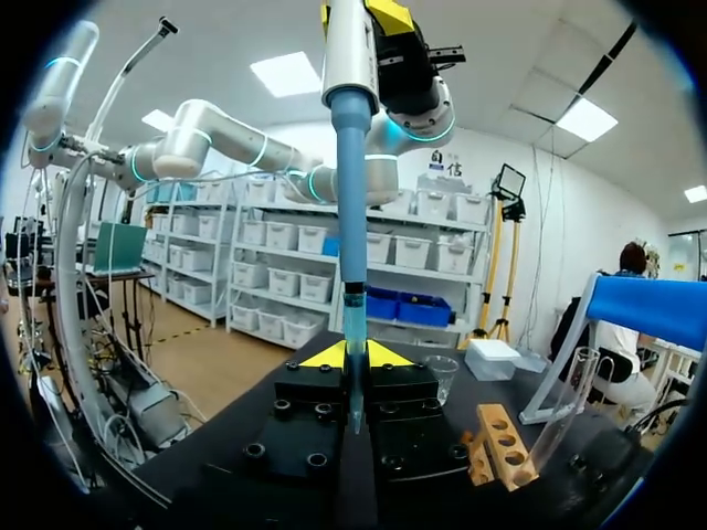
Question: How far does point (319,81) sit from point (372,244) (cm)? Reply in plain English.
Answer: Roughly 167 centimeters in a straight line.

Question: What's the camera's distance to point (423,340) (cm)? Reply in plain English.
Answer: Roughly 204 centimeters from the viewpoint.

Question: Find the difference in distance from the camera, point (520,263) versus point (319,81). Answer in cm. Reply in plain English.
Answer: About 31 centimeters.

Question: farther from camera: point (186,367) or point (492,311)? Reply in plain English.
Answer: Point (492,311) lies farther out.

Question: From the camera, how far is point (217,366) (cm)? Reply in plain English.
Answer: 145 centimeters.

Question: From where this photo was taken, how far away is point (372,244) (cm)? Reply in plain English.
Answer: 189 centimeters.

